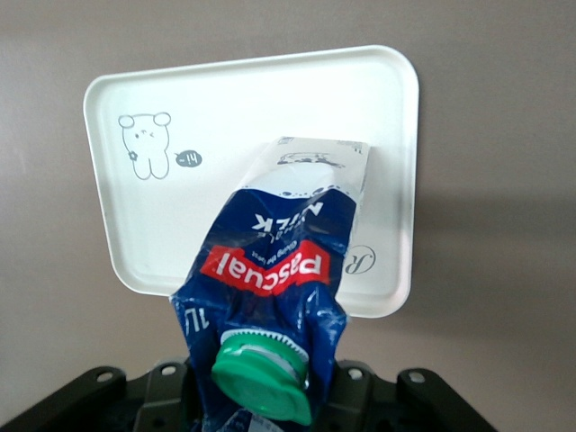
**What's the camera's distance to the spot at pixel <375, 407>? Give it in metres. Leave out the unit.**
0.102

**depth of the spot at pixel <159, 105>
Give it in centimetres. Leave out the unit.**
32.5

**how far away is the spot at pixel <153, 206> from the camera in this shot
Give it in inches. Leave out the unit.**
14.0

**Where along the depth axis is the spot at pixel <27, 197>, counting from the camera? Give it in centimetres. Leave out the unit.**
40.7

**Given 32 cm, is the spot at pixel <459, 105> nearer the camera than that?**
Yes

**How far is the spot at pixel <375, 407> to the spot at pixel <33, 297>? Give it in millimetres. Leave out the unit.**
500

